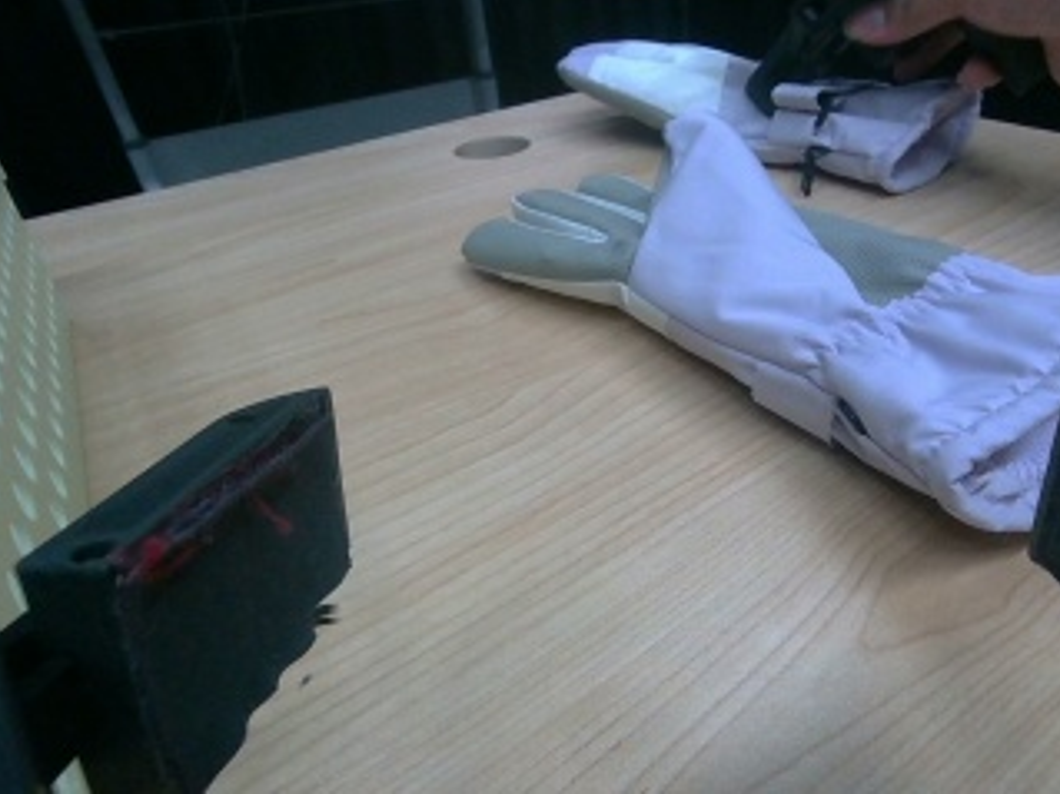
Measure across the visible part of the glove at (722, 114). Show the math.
True size: about 22.3 cm
Opposite edges: (589, 96), (960, 147)
Apparent size = sqrt((960 - 589)^2 + (147 - 96)^2) = 374 px
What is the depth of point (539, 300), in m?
0.29
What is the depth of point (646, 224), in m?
0.25
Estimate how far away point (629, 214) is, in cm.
29.1
